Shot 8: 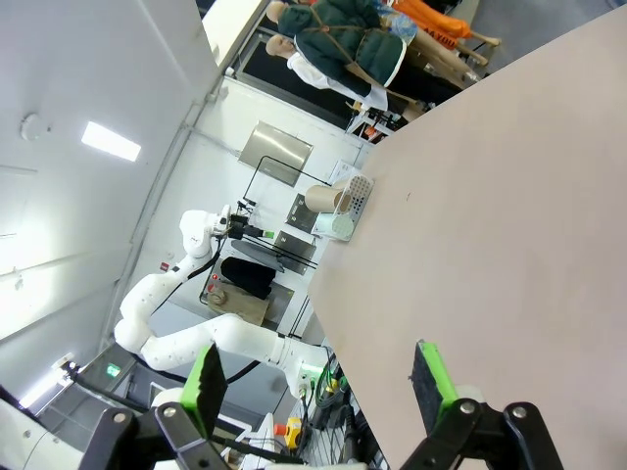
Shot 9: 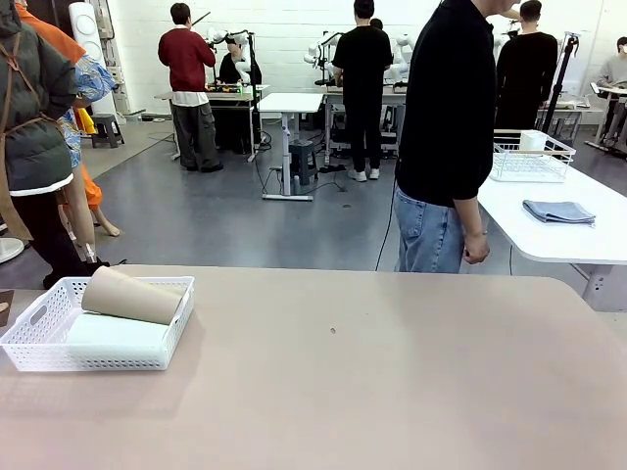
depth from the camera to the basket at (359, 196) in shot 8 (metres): 1.00
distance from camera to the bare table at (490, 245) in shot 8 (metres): 0.38
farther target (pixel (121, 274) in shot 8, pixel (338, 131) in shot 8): pixel (338, 131) in shot 8
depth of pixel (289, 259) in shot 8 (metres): 4.29
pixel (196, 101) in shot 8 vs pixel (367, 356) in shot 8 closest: pixel (367, 356) in shot 8
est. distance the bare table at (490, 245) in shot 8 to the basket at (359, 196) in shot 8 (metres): 0.65
